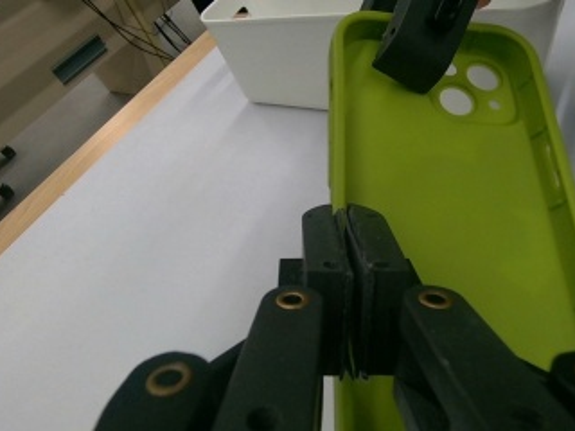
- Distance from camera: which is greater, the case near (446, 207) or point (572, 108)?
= point (572, 108)
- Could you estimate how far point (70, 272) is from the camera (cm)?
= 33.7
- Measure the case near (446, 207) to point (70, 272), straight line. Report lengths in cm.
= 32.8
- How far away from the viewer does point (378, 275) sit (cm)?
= 7.1
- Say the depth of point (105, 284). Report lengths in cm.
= 31.5
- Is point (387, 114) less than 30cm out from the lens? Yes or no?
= yes
